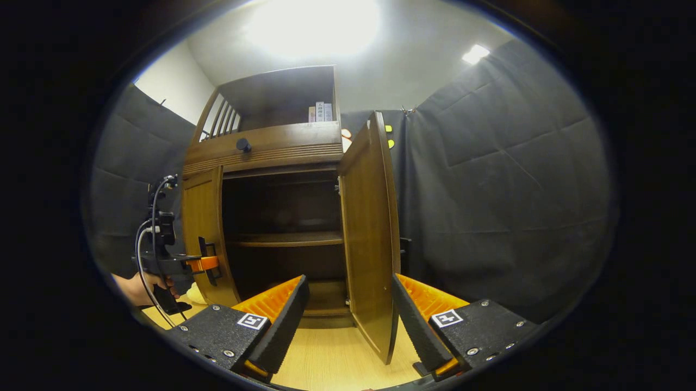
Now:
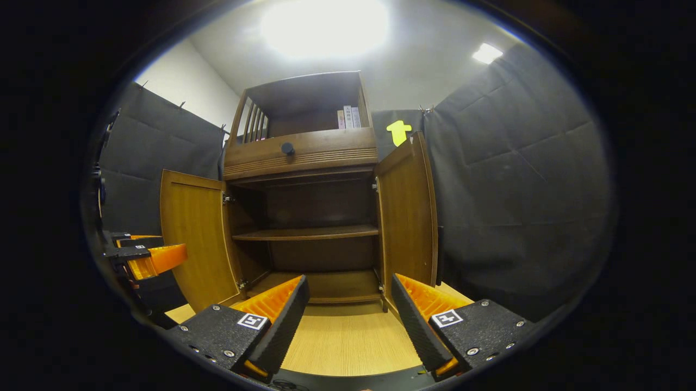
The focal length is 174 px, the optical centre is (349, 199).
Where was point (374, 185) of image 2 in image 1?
[336, 187]
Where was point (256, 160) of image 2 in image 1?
[213, 158]
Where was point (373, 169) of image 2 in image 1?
[337, 167]
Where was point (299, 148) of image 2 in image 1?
[256, 144]
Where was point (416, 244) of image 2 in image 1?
[375, 259]
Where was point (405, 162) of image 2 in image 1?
[363, 154]
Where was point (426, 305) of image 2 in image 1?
on the gripper
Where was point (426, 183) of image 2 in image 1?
[383, 178]
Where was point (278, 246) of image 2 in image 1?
[245, 251]
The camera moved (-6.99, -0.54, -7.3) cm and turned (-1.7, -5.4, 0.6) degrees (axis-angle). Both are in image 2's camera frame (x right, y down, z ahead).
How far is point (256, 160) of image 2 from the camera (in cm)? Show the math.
Same point in image 1: (213, 158)
Lens distortion: too large to triangulate
Depth by eye ≈ 51.5 cm
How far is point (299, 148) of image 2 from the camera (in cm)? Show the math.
Same point in image 1: (256, 144)
Lens distortion: too large to triangulate
Depth by eye ≈ 53.8 cm
